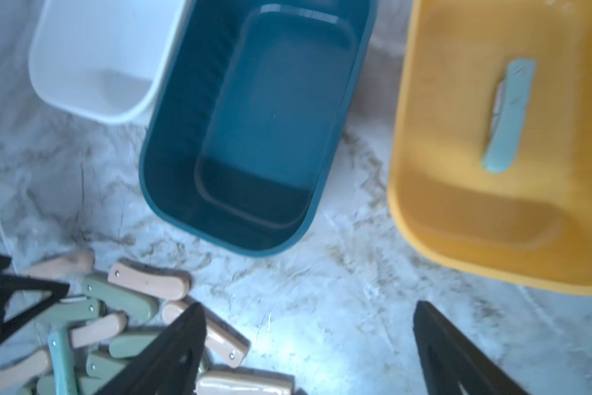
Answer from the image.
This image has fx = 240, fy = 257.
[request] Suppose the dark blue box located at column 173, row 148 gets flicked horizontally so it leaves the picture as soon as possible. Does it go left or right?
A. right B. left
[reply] B
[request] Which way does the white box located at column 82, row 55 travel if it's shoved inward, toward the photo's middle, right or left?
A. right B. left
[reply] A
